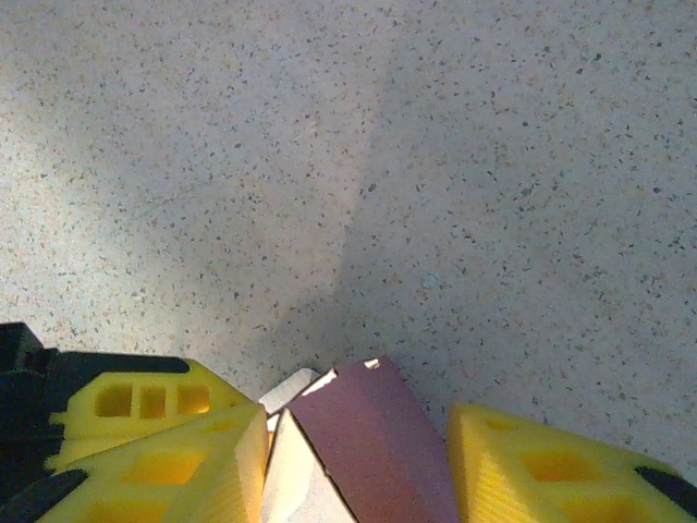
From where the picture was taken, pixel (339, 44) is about 10.6 inches away.
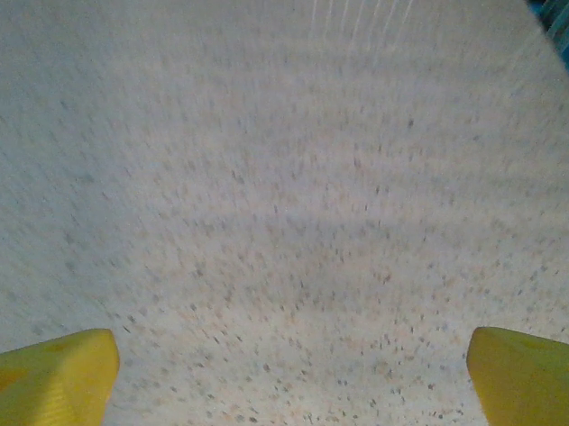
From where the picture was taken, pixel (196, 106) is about 10.7 inches away.
